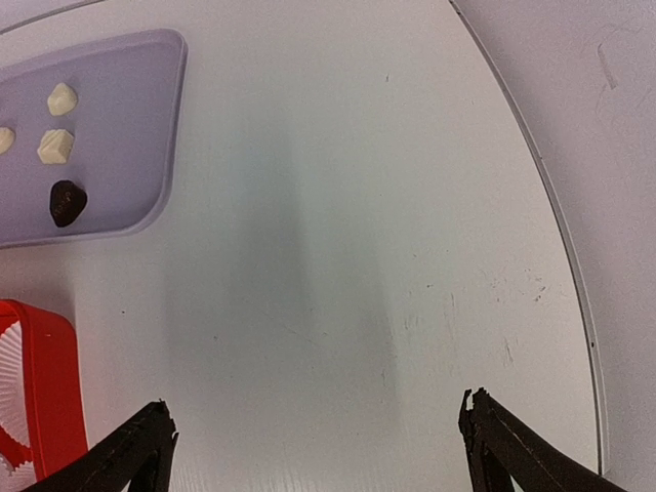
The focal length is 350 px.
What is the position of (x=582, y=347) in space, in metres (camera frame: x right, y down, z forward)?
(0.227, 0.088, 0.239)

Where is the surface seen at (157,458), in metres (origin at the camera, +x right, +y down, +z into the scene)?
(-0.046, 0.060, 0.080)

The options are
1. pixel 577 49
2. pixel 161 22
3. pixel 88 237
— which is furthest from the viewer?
pixel 161 22

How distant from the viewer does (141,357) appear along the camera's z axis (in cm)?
20.0

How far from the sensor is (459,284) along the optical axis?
9.60 inches

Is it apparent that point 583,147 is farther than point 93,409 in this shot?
Yes

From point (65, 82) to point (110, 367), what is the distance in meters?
0.276

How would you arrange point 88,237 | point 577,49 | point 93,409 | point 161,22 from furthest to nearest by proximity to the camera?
1. point 161,22
2. point 577,49
3. point 88,237
4. point 93,409

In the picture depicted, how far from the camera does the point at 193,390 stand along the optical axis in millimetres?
198

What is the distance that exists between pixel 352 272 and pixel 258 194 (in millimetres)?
86

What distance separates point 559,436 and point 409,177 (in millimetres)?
248

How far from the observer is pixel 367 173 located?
0.264 metres

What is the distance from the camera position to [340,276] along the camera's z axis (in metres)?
0.235

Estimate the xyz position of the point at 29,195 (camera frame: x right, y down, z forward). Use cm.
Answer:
(-24.1, -4.2, 22.0)

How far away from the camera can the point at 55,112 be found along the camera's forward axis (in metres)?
0.244

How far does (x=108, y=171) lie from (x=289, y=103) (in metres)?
0.158

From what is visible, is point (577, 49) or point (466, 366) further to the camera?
point (577, 49)

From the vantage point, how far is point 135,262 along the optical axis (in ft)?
0.718

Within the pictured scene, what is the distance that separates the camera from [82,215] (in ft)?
0.731

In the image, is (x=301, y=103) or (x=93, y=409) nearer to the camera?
(x=93, y=409)

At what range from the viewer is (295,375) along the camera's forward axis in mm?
209

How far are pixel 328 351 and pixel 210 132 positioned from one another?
0.186 m

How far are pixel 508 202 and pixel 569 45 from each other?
186mm
